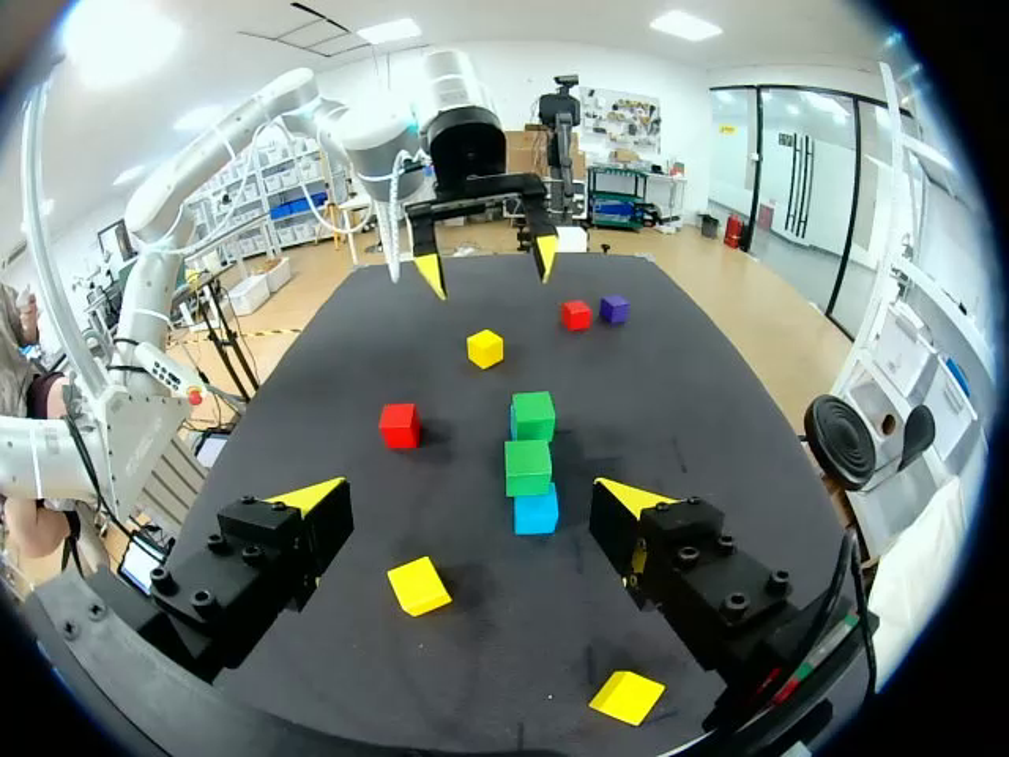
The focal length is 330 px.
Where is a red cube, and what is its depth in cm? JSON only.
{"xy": [401, 421], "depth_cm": 29.0}
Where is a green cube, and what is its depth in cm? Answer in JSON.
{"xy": [527, 458], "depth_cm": 21.8}
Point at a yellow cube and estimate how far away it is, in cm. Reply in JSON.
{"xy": [418, 587], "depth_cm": 17.3}
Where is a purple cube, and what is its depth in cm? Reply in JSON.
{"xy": [615, 308], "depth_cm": 44.0}
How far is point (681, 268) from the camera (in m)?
2.612
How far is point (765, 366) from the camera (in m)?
1.487
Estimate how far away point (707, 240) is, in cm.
340.7
